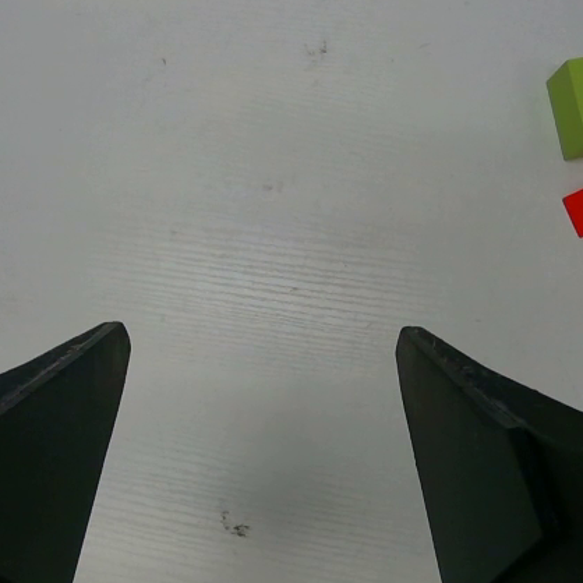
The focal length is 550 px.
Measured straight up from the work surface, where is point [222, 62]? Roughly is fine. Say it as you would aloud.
zero millimetres
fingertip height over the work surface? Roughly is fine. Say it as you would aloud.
one hundred fifty millimetres
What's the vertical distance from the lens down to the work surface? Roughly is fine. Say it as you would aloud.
three hundred millimetres
